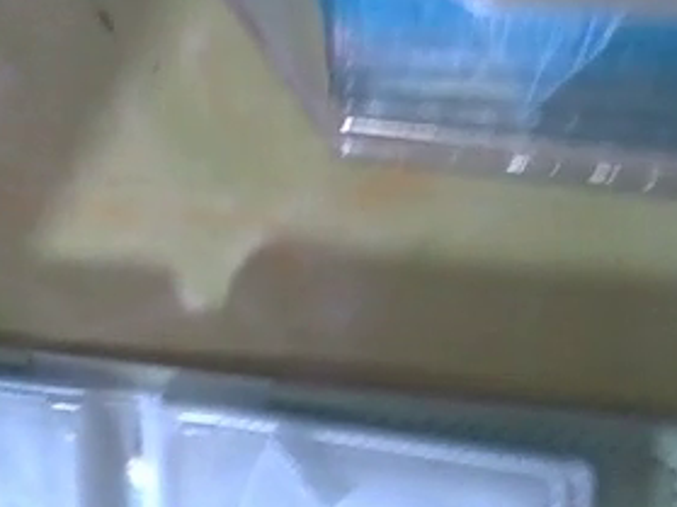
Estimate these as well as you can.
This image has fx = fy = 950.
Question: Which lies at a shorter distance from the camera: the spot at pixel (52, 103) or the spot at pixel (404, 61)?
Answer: the spot at pixel (404, 61)

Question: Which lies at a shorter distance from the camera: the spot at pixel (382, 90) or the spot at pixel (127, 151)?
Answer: the spot at pixel (382, 90)

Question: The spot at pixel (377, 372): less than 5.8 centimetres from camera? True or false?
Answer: false

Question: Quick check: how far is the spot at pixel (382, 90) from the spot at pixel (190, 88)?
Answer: 3.3 centimetres

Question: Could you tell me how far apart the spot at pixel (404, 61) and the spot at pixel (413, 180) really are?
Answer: 2.1 centimetres

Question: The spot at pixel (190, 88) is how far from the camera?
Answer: 13.9 centimetres

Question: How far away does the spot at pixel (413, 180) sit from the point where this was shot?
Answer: 12.8 centimetres

